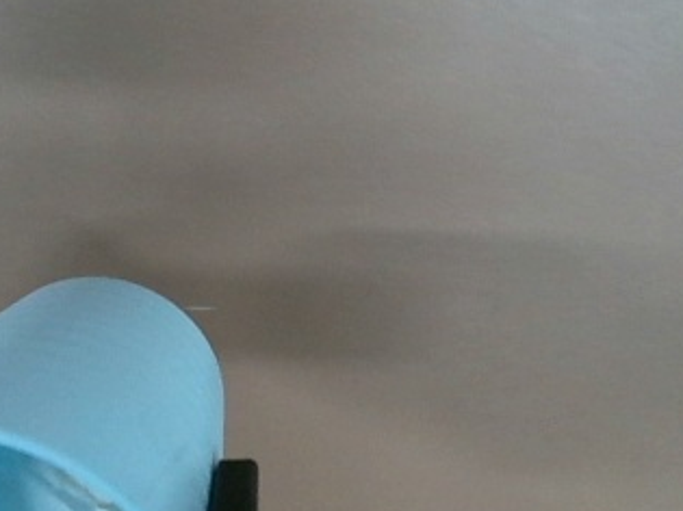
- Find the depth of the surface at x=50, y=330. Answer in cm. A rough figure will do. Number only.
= 15
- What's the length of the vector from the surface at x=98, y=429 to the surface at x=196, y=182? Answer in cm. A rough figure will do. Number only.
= 14
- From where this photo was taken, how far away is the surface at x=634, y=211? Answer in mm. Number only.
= 253
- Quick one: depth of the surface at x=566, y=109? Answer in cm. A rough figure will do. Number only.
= 24
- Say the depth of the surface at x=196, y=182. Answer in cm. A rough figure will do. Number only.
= 25
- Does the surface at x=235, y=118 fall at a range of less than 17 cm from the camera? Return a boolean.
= False
